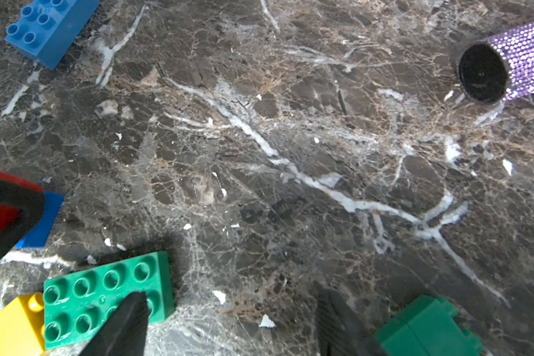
Tell me the sideways offset of the dark blue lego brick at x=35, y=239 relative to the end effector. (in centimetres) Number only. Use signs: + is left.
Answer:
+11.6
Q: how far are the fingertips from the yellow brick at x=2, y=350? (in centimetres) Number only.
Answer:
14.7
Quick one: depth of the dark blue lego brick at x=35, y=239? (in centimetres) Number only.
Answer:
17.6
In the wrist cam view, is the small blue brick at x=52, y=21 up or down from where the gripper points, and by how much? (in centimetres) Number only. Use signs: + is up.
Answer:
+6.3
Sideways move to line up with the small blue brick at x=52, y=21, please. (in centimetres) Number only. Count left as positive.
Answer:
+12.6
